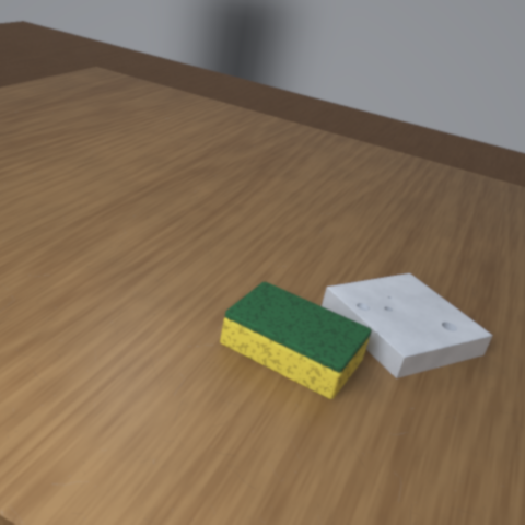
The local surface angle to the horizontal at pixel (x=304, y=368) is 90°.
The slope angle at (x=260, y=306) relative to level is 0°.
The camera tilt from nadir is 61°.
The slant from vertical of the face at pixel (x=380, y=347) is 0°.
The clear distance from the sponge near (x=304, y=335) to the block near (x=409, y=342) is 13 millimeters.
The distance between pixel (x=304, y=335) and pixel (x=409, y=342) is 91 millimeters.
